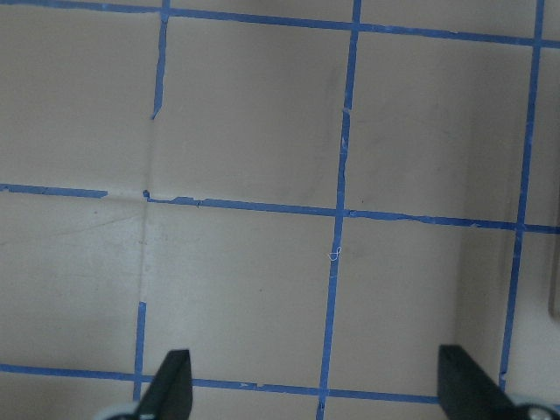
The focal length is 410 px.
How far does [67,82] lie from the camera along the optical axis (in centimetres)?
52.1

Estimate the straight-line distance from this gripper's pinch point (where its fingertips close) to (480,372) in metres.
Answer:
0.06

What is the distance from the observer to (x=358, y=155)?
0.53m

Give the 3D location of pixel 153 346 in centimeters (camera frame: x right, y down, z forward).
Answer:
(-16.9, 18.0, 53.6)

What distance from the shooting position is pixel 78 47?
519 mm

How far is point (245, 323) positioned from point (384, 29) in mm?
421

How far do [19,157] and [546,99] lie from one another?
687 mm

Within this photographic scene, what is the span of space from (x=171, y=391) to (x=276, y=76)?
0.46 metres

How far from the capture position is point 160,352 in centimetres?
53.7

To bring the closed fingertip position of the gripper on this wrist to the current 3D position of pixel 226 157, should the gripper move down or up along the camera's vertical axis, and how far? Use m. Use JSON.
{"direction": "up", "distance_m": 0.126}

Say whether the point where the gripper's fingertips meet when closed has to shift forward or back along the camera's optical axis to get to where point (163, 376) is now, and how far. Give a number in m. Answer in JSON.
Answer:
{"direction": "back", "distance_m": 0.036}

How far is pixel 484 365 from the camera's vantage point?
541 mm

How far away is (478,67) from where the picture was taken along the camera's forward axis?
0.52 m

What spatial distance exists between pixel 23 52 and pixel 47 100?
2.71 inches

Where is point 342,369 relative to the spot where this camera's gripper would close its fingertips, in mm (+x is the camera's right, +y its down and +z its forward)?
(69, 154, 379)

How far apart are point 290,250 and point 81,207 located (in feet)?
0.91

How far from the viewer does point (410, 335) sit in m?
0.54

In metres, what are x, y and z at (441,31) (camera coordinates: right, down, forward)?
(0.205, -0.229, 0.522)

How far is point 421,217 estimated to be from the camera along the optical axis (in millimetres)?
532

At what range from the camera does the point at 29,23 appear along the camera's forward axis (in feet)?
1.70

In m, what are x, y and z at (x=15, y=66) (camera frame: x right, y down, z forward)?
(-0.342, -0.185, 0.519)

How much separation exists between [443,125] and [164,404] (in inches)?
19.89
